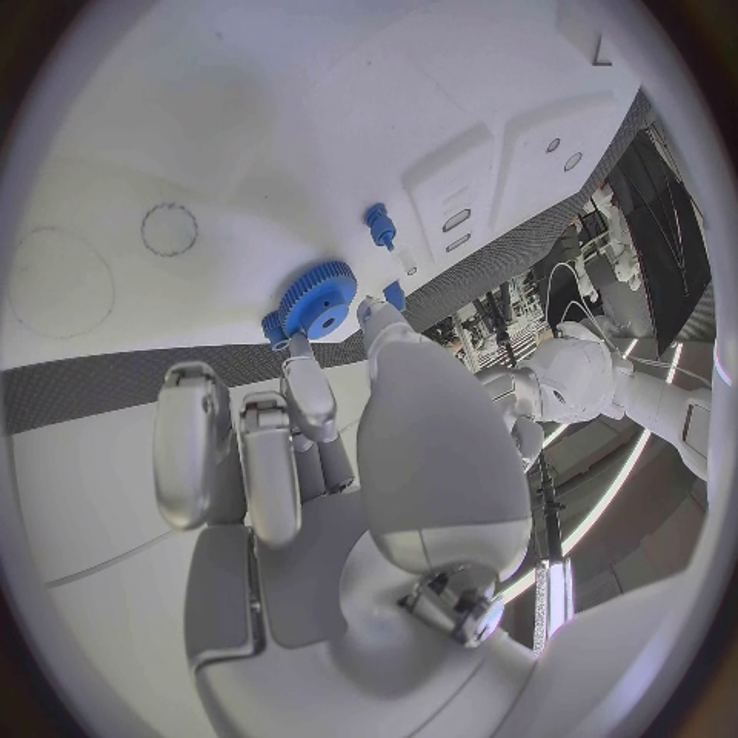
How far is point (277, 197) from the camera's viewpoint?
7.1cm

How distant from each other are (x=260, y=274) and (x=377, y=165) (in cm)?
7.9

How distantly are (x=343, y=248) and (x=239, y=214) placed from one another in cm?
6.9

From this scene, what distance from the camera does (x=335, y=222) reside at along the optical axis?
0.329ft

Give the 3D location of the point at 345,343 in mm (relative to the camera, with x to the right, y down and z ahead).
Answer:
(-30, -36, 359)

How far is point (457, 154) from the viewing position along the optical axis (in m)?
0.077

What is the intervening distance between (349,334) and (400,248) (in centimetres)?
16.9

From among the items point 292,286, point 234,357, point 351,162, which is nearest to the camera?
point 351,162

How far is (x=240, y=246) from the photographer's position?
83 millimetres

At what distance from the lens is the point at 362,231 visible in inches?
4.59

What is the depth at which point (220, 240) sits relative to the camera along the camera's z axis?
2.88 inches

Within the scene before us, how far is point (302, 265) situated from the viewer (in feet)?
0.394

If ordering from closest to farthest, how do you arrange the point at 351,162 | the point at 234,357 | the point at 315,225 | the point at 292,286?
the point at 351,162 → the point at 315,225 → the point at 292,286 → the point at 234,357

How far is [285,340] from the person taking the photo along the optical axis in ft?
0.515

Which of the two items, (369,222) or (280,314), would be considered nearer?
(369,222)

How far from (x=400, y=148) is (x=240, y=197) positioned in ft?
0.229

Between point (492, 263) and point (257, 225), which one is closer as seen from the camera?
point (257, 225)

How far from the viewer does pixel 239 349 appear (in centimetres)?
19.8

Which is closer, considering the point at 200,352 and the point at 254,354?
the point at 200,352

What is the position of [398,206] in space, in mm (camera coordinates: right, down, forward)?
(22, -78, 108)

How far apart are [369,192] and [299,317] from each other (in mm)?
80

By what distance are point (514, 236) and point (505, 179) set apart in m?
0.168

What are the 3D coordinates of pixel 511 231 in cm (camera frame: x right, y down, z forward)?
(19.2, -14.3, 20.6)
